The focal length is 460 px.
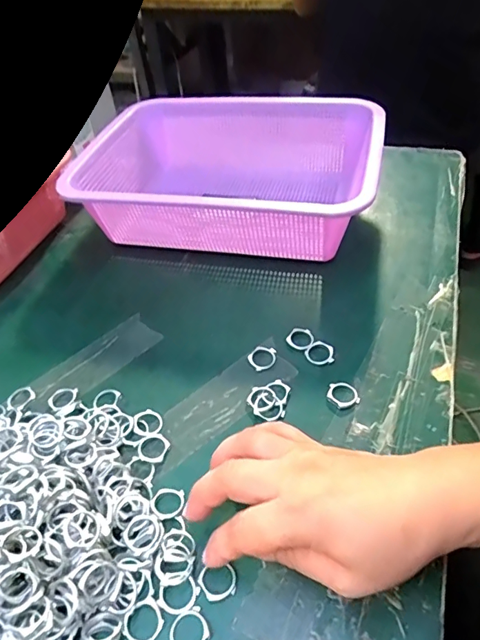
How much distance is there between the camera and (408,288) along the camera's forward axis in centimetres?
41.6

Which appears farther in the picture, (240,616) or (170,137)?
(170,137)

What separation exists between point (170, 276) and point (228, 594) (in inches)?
11.34

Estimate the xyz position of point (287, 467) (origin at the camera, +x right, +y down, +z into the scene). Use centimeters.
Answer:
(2.6, 7.9, 24.8)

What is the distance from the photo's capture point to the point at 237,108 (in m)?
0.54

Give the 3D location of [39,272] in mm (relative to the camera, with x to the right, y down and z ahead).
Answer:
(-207, -50, 480)

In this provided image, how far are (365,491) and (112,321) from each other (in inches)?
10.98

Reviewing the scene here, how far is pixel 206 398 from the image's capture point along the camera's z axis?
0.36 m

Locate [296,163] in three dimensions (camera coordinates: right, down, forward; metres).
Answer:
(0.067, -0.186, 0.553)

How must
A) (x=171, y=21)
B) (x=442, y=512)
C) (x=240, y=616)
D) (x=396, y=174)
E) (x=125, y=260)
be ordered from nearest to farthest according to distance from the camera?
(x=442, y=512) → (x=240, y=616) → (x=125, y=260) → (x=396, y=174) → (x=171, y=21)

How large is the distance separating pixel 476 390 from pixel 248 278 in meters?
0.99

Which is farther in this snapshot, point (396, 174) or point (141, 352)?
point (396, 174)

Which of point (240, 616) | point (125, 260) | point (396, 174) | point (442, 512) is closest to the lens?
point (442, 512)

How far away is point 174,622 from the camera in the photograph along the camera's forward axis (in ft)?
0.84

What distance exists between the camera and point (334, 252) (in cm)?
43.4

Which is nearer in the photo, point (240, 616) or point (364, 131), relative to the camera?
point (240, 616)

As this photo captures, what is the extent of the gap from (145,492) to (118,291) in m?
0.21

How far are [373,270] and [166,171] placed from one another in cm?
29.8

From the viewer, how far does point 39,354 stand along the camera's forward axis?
40.4cm

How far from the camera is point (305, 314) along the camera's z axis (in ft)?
1.32

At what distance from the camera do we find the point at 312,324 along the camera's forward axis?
0.40 metres

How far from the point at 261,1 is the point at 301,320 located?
3.503 feet

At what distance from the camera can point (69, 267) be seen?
48.0cm
